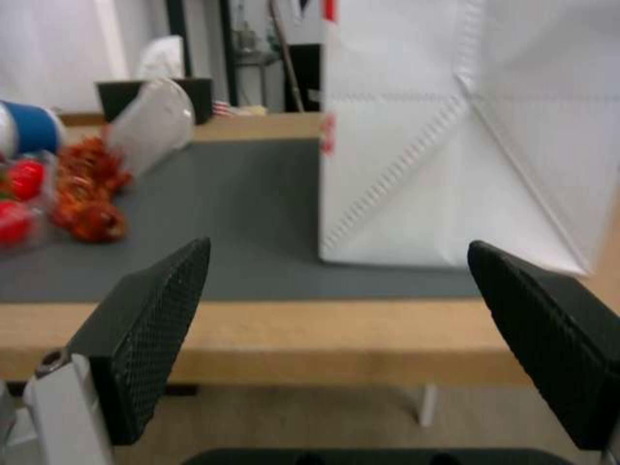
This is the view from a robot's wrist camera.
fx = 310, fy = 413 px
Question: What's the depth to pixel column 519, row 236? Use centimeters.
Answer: 22.6 centimeters.

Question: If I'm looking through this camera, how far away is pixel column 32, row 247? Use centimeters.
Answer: 29.0 centimeters.

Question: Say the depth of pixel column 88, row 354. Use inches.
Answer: 2.6 inches.

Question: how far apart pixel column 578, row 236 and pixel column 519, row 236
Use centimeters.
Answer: 3.8 centimeters.

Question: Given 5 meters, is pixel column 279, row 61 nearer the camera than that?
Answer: Yes.

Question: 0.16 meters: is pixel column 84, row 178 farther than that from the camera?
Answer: Yes.

